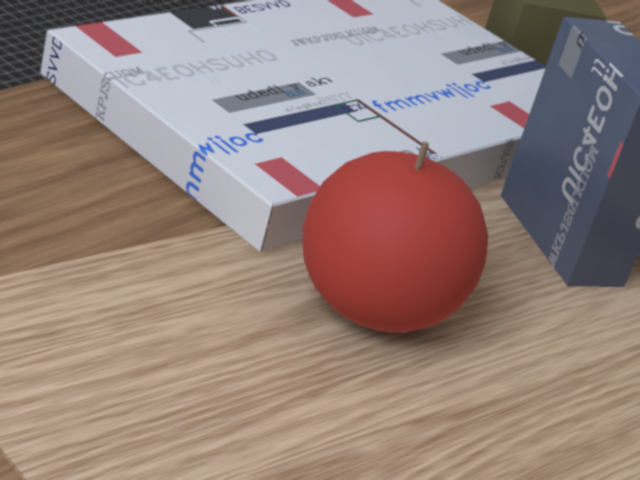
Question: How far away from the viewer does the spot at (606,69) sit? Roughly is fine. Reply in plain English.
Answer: From where the picture was taken, the spot at (606,69) is about 0.57 m away.

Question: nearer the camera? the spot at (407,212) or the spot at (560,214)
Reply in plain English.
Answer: When the spot at (407,212) and the spot at (560,214) are compared by distance to the camera, the closer is the spot at (407,212).

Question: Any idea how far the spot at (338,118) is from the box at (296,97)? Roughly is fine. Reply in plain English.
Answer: The real-world distance between the spot at (338,118) and the box at (296,97) is approximately 0.02 m.

